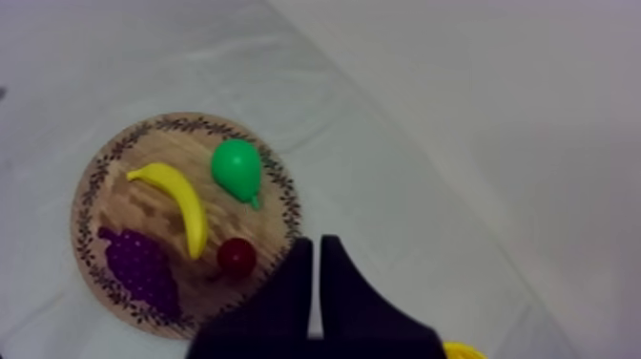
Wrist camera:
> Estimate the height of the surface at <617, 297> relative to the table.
About 13.1 centimeters.
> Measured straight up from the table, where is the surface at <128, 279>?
About 4.0 centimeters.
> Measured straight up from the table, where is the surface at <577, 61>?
About 28.2 centimeters.
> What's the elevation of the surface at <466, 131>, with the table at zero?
About 8.3 centimeters.
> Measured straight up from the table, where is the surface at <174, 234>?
About 0.0 centimeters.
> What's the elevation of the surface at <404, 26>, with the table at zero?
About 12.6 centimeters.
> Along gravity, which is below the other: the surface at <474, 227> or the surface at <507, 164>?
The surface at <474, 227>.
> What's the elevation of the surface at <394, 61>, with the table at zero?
About 7.2 centimeters.
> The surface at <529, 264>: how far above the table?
About 2.5 centimeters.
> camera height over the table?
About 45.7 centimeters.
